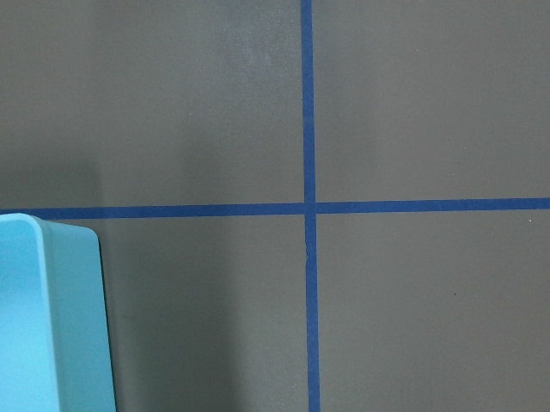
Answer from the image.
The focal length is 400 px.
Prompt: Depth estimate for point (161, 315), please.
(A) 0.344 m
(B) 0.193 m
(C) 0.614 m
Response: A

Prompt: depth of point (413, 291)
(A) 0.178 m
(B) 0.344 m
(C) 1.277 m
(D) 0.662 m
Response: B

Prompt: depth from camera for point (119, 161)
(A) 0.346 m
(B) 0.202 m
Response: A

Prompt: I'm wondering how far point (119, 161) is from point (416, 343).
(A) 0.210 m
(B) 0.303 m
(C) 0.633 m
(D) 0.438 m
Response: B

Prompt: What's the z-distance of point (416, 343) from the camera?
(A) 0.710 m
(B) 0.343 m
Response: B

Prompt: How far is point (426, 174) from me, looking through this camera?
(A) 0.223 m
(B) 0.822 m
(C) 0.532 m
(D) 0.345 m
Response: D

